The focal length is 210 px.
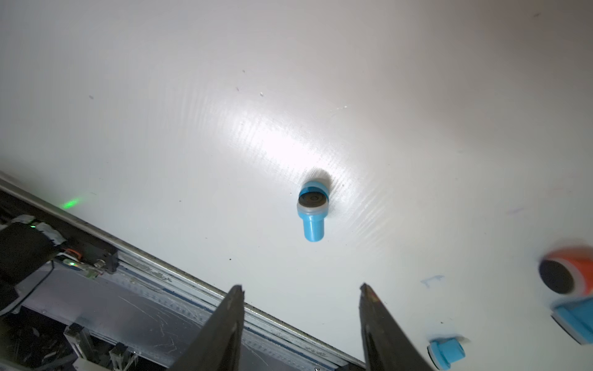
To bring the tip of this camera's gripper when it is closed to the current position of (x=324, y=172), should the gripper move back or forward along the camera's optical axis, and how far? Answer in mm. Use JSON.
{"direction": "forward", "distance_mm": 67}

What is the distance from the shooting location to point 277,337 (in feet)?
1.16

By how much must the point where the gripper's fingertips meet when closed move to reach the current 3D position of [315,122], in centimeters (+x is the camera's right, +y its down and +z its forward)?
(0.9, -8.9, 4.6)

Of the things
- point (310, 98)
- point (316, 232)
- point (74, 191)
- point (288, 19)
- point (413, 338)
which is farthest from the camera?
point (413, 338)

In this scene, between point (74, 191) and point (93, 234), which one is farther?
point (93, 234)

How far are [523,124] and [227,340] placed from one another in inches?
7.30

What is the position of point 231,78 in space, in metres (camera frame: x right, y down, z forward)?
(-0.045, -0.063, 0.135)

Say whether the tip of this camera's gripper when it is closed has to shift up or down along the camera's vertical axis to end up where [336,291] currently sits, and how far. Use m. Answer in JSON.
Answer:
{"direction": "down", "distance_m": 0.069}

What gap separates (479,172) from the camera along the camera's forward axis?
141mm

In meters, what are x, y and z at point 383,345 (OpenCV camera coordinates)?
(0.027, 0.050, 0.068)

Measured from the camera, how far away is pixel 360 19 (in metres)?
0.11

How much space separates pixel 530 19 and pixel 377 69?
69 mm

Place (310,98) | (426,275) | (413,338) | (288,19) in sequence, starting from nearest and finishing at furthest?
(288,19) → (310,98) → (426,275) → (413,338)

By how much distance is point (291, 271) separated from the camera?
240 mm

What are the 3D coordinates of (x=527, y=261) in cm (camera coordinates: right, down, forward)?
(19.0, 6.2, 17.4)

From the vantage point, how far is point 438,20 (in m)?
0.10

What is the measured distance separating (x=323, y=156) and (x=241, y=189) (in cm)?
8.0

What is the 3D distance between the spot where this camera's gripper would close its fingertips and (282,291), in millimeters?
193

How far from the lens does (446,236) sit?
0.17 meters

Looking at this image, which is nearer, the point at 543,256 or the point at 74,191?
the point at 543,256

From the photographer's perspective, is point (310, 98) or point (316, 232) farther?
point (316, 232)

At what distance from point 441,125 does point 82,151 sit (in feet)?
0.98

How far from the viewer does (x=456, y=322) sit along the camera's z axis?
239mm

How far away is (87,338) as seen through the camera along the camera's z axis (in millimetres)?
608

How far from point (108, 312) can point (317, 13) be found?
647 millimetres

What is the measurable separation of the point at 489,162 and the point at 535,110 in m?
0.03

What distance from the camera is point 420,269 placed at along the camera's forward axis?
0.20 meters
